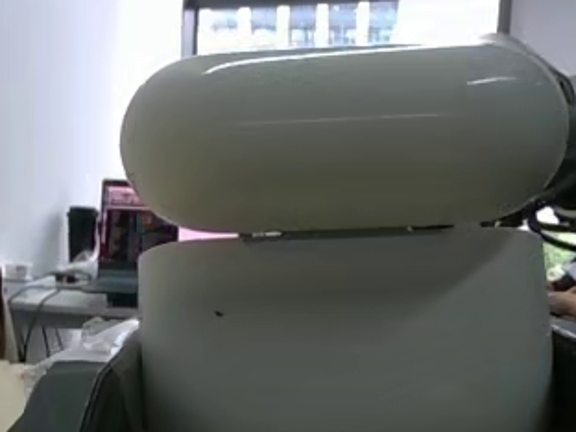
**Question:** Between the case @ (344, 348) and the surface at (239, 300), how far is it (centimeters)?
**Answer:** 1.4 centimeters

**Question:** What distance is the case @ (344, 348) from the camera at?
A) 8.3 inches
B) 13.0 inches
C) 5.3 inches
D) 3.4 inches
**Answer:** D)

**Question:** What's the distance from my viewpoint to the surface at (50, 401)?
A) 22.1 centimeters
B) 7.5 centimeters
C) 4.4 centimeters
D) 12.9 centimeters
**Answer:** B)

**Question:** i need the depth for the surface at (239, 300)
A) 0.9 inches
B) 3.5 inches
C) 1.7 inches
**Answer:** B)

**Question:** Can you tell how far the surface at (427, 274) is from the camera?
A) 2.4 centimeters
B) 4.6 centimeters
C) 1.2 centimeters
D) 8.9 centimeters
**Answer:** D)

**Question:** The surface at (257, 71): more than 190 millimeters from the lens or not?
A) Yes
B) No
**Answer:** B)

